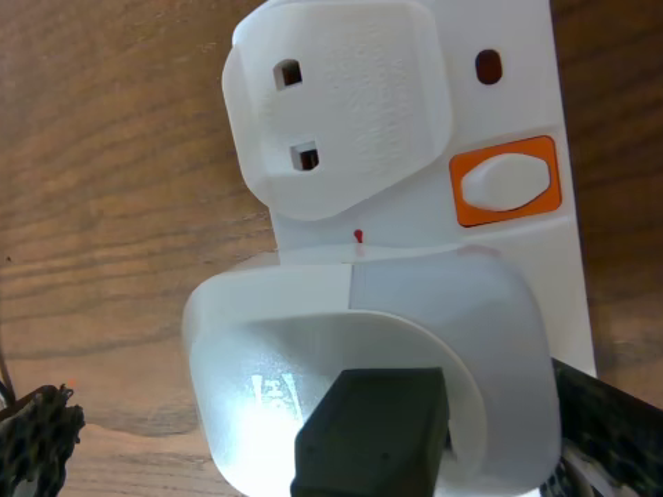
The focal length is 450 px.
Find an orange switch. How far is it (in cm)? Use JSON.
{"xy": [536, 147], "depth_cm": 9.0}
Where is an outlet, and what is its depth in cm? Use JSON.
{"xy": [333, 76], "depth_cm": 9.5}
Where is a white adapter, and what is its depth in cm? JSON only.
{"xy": [395, 105], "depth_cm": 9.1}
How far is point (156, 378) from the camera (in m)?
0.168
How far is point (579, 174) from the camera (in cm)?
10.6
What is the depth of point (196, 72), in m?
0.136
